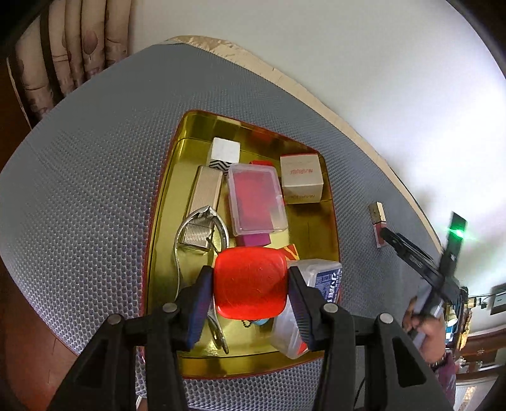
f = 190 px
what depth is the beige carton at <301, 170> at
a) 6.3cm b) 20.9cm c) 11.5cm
b)
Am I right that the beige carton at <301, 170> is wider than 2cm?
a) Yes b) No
a)
